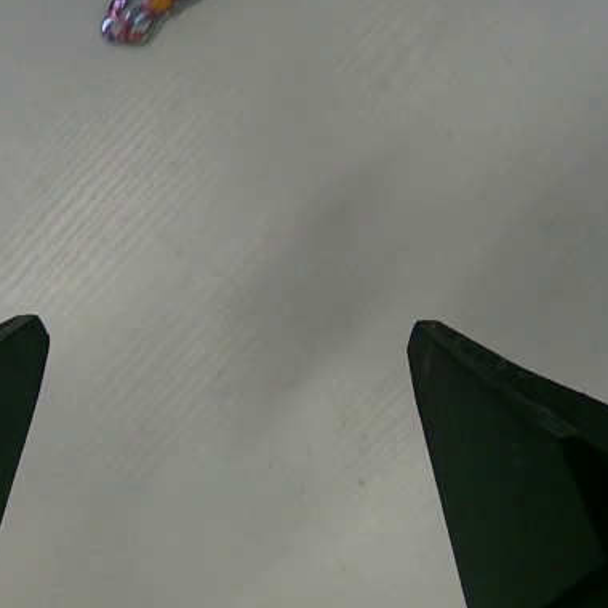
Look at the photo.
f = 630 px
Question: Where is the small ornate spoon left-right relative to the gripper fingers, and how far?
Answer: 3.9 centimeters left

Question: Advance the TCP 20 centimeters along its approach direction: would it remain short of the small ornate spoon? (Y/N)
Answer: N

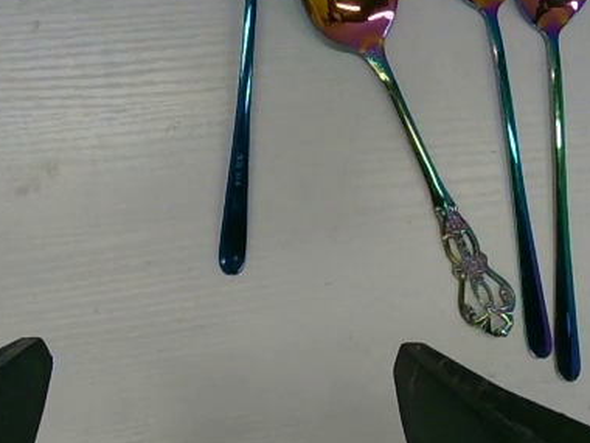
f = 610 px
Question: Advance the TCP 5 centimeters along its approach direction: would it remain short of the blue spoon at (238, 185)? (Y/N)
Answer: Y

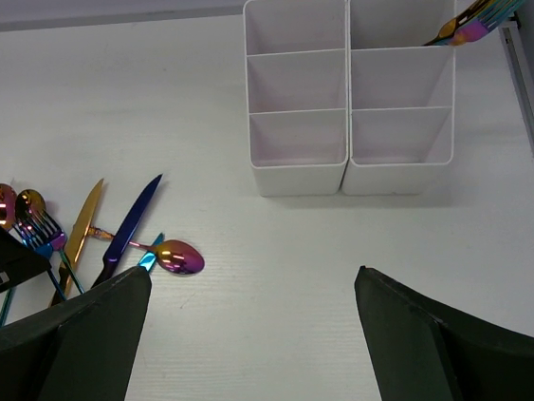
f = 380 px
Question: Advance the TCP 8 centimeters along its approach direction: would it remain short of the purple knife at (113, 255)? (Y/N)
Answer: Y

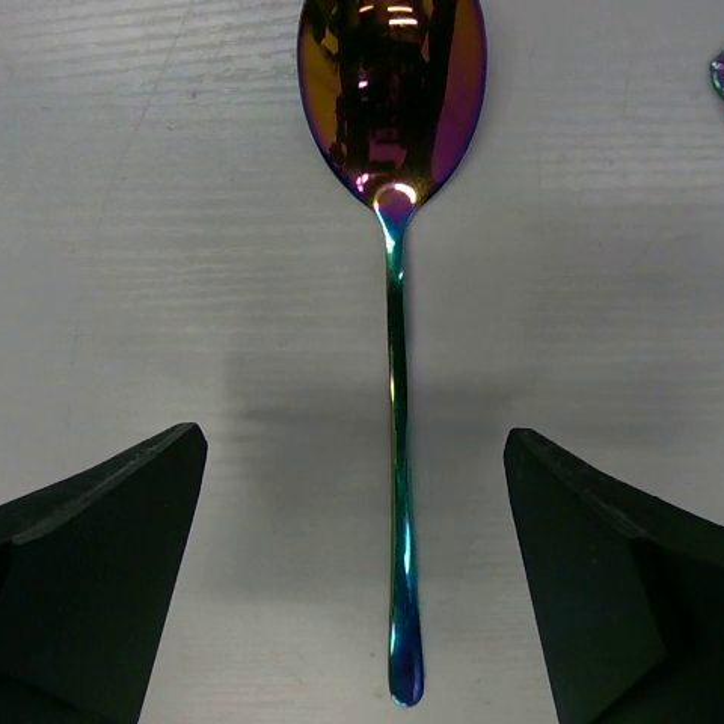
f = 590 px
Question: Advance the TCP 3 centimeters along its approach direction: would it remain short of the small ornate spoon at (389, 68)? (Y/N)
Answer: Y

